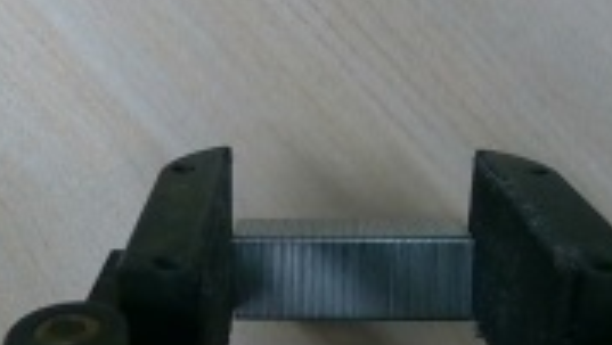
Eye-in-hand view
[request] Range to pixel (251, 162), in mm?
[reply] 124 millimetres
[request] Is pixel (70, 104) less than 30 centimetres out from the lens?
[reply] yes
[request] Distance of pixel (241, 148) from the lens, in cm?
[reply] 12.4 centimetres
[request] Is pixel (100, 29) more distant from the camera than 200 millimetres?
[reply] no
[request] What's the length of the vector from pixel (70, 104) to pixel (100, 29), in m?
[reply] 0.014 metres
